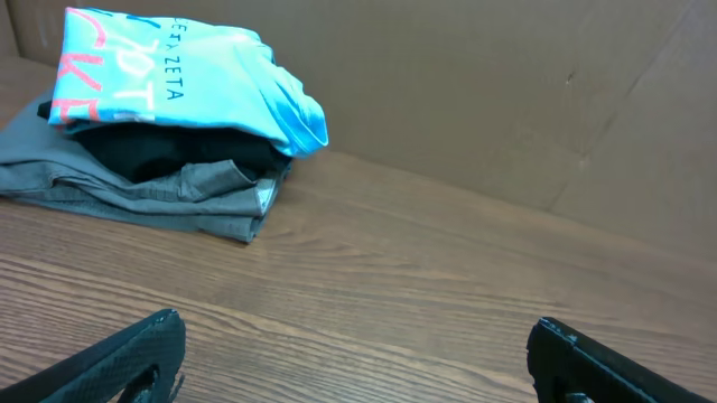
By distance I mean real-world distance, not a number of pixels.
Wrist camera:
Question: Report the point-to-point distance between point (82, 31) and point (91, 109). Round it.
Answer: About 9 centimetres

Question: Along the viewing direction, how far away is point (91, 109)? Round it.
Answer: About 31 centimetres

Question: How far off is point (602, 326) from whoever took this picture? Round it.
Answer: About 41 centimetres

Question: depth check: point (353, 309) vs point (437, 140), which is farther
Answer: Point (437, 140)

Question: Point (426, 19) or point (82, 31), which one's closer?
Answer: Point (82, 31)

